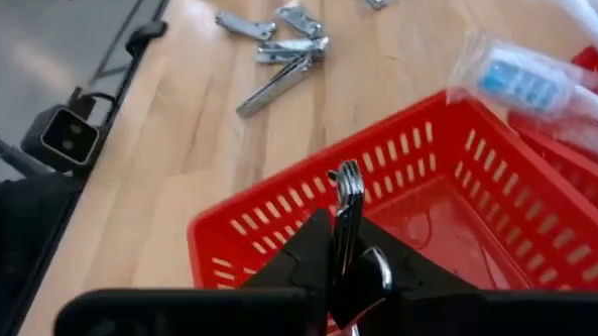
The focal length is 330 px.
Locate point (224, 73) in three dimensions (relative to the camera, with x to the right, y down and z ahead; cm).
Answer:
(-7.4, -9.4, 32.5)

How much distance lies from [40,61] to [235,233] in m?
3.24

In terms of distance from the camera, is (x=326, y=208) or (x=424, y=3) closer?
(x=326, y=208)

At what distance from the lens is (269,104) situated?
27.9 cm

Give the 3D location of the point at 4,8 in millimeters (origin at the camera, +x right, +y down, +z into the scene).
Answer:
(-3157, -1709, 3537)

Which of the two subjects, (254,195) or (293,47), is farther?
(293,47)

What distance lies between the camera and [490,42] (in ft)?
0.44

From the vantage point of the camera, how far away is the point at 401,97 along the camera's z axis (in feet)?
0.78

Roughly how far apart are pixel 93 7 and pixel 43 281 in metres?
3.35

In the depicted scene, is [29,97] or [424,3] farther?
[29,97]

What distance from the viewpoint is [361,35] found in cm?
28.7

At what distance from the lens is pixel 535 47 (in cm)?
22.0

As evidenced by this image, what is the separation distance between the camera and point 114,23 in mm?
2519

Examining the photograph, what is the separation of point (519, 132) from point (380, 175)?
6.8cm

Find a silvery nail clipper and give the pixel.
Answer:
(346, 201)

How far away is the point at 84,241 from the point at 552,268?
0.31 m

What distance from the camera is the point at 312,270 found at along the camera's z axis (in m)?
0.07

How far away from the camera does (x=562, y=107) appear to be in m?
0.12
